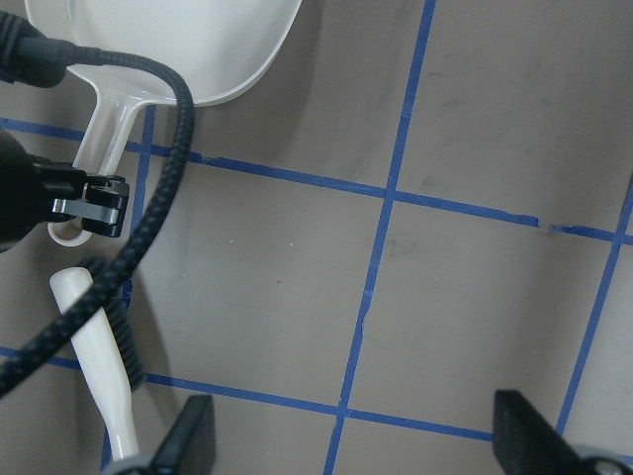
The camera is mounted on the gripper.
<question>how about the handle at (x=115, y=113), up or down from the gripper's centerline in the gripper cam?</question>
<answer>up</answer>
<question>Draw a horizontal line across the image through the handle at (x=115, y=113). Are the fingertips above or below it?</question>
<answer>below</answer>
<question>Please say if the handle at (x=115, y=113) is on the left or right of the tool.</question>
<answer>left</answer>
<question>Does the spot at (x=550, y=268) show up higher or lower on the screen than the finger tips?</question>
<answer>higher</answer>
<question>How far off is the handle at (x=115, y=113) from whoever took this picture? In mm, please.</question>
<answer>380</answer>
